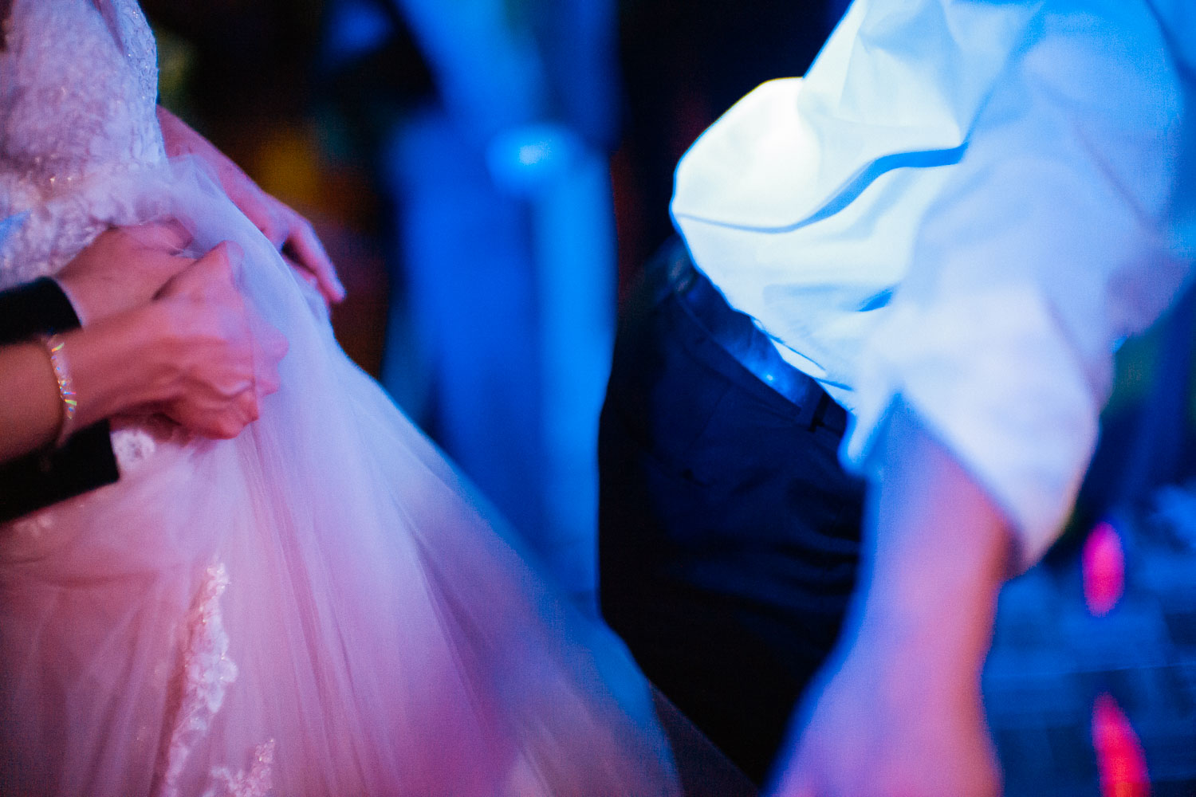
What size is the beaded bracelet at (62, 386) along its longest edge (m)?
It's about 0.06 m long.

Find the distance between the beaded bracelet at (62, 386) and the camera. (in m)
0.40 m or so.

